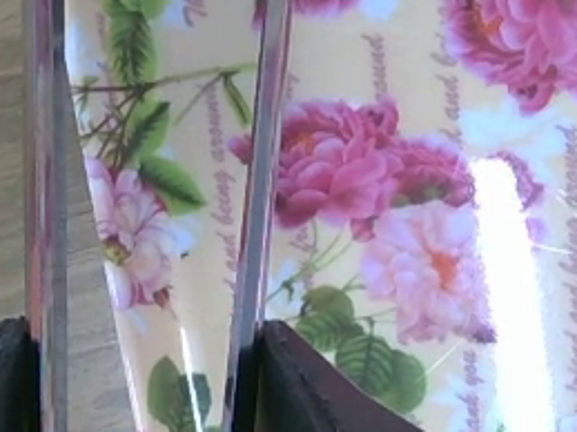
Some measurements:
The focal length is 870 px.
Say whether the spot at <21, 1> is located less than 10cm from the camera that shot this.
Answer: No
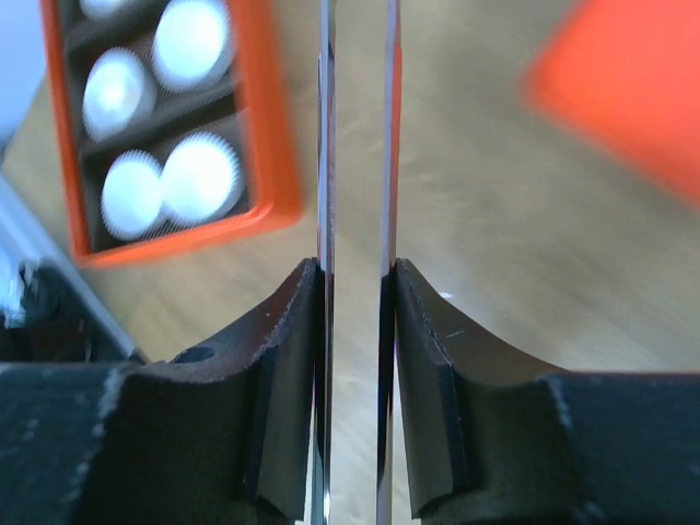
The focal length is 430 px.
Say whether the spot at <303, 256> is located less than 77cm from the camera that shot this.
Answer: Yes
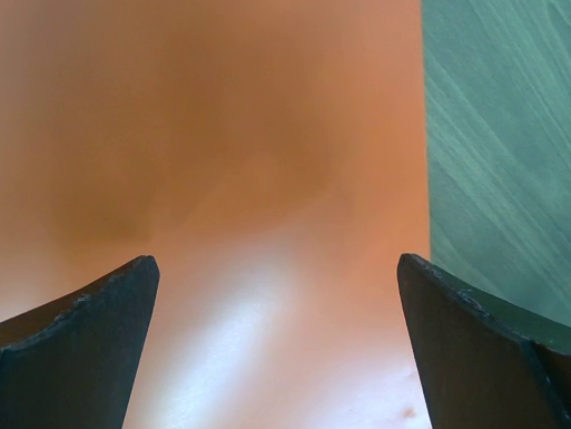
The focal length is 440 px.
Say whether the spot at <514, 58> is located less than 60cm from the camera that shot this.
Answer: Yes
